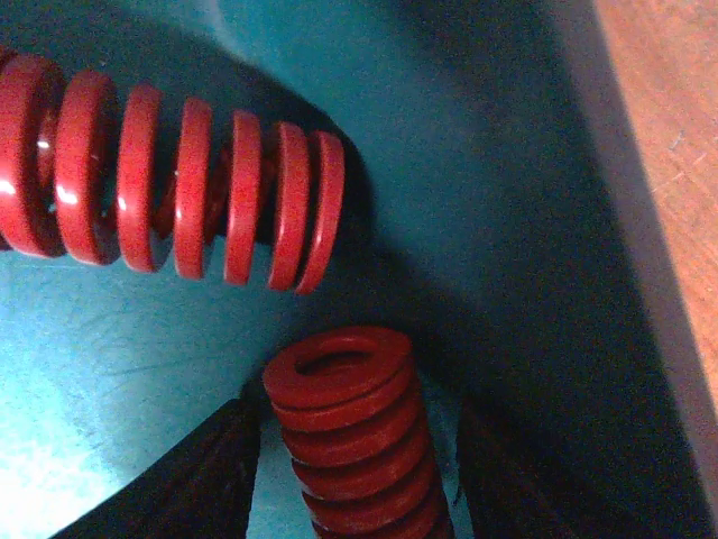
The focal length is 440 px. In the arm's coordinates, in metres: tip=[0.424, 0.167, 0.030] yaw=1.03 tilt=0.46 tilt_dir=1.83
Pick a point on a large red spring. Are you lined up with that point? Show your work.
Large red spring: at (342, 387)
Going straight down, the gripper lands at: (359, 417)
Gap right in the picture ≈ -0.009 m
Gap up in the picture ≈ 0.015 m
Picture right, in the arm's axes = (cos(yaw), sin(yaw)) = (cos(1.03), sin(1.03)) = (0.515, 0.857)
Picture up, in the arm's axes = (-sin(yaw), cos(yaw)) = (-0.857, 0.515)
Move = gap right × picture right + gap up × picture up = -0.009 × (0.515, 0.857) + 0.015 × (-0.857, 0.515) = (-0.017, 0.000) m
Goal = tip + move = (0.424, 0.167) + (-0.017, 0.000) = (0.407, 0.167) m
Length of the move = √((-0.017)² + 0.000²) = 0.017 m
Lined up (within 0.02 m)? 0.017 < 0.02, so yes
